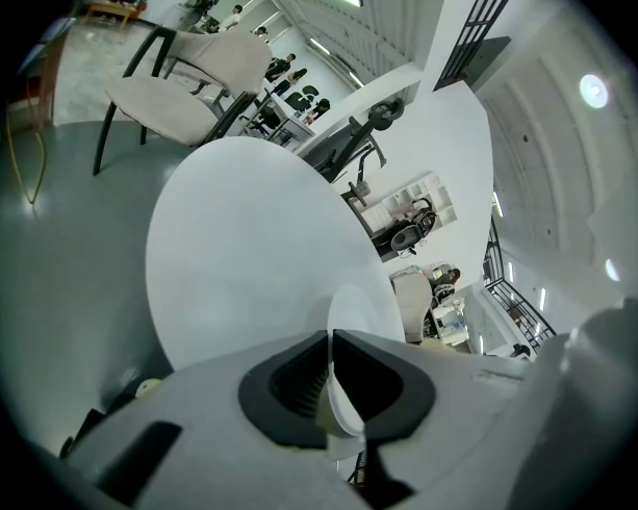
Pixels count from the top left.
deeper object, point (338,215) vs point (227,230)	Point (338,215)
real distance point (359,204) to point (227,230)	3.151 m
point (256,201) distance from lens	0.155 m
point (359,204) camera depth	2.976 m
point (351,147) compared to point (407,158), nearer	Point (351,147)
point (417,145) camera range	2.242 m
